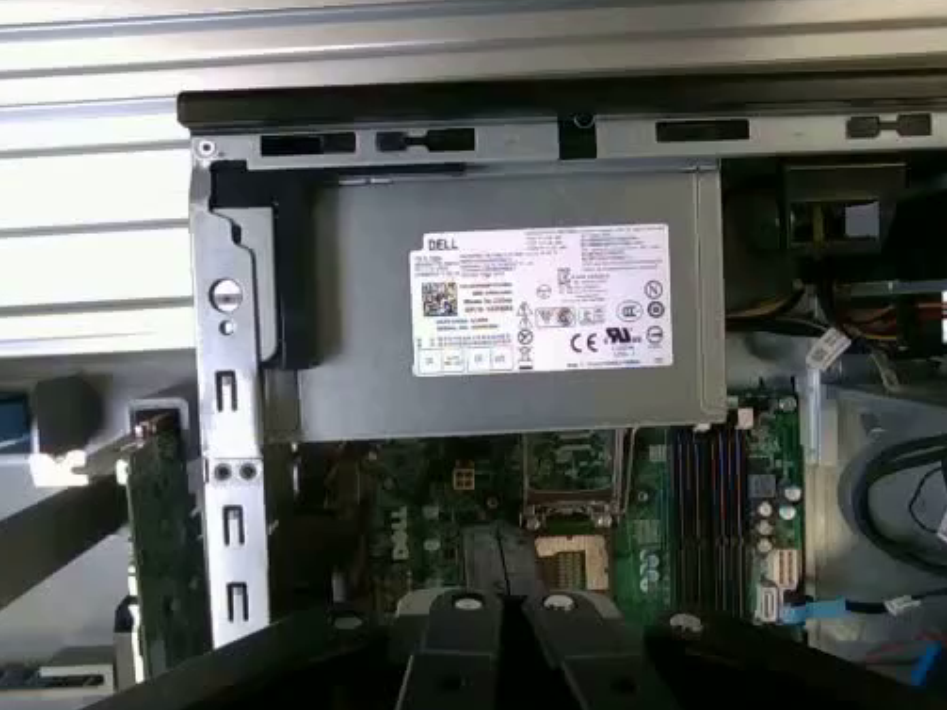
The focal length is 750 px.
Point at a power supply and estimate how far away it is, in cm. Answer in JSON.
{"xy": [501, 304], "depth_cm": 22.2}
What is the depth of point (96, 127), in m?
0.37
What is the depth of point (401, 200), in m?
0.22
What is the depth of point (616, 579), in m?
0.37
